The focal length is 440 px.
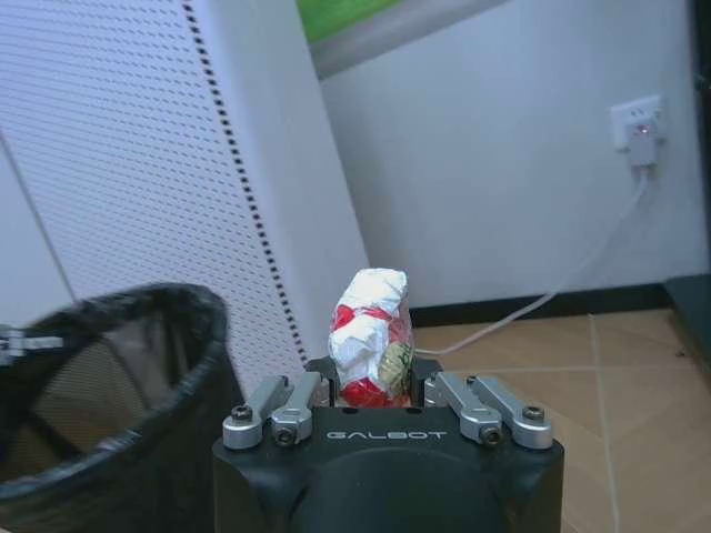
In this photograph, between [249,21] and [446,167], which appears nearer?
[249,21]

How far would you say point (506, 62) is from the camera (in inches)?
35.36

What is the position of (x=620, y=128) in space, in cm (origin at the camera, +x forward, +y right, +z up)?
(84.4, 53.2, 27.9)

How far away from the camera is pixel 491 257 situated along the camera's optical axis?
104.7 cm

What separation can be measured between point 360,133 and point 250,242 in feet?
1.797

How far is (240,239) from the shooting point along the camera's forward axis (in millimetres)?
668

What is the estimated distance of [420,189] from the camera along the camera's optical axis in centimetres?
106.7

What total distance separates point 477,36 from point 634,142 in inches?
14.99

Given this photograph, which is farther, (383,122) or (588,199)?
(383,122)

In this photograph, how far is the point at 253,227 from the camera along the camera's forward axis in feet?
2.135

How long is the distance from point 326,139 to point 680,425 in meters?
0.727

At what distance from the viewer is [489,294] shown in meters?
1.081

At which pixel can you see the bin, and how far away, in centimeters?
(112, 366), 44.8 centimeters

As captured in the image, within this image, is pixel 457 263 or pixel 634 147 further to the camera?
pixel 457 263

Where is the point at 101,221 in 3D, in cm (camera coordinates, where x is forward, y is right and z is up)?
(79.1, -45.3, 8.9)

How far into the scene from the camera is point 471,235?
1.051 m

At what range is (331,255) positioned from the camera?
2.543 feet

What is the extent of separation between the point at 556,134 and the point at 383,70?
0.410 meters
